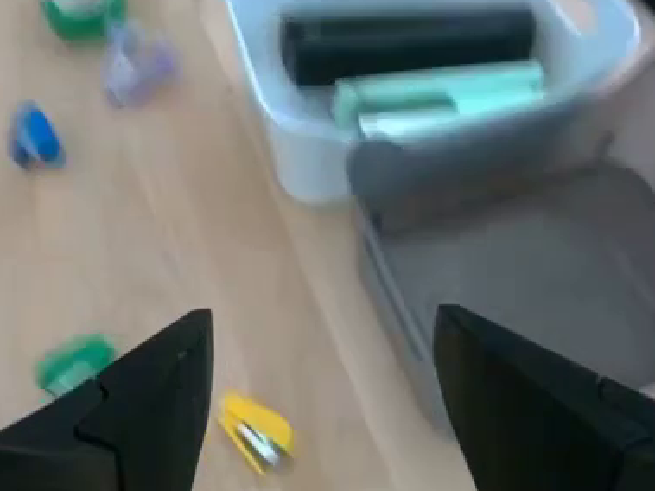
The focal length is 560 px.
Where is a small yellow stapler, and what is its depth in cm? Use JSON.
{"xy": [260, 431], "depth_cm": 25.5}
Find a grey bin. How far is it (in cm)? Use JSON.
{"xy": [583, 220], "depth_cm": 31.2}
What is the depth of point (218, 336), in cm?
29.4
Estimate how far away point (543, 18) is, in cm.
33.7
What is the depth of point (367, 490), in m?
0.251
